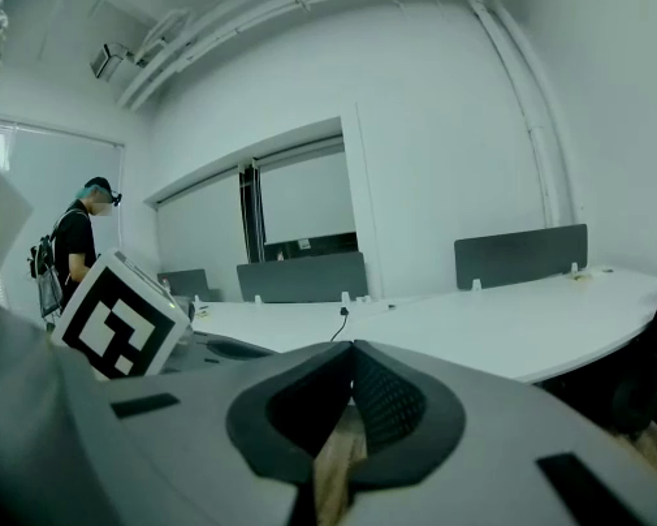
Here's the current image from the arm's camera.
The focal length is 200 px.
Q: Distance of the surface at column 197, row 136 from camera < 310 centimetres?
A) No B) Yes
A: B
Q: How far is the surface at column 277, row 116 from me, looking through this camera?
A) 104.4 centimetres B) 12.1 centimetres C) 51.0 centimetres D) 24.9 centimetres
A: A
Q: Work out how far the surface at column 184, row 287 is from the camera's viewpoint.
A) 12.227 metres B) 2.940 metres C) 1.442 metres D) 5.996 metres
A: C
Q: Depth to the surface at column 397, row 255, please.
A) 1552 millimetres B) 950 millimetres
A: B
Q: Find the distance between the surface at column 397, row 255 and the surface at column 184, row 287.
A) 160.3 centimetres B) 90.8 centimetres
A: A
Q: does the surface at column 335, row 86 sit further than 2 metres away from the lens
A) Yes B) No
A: B
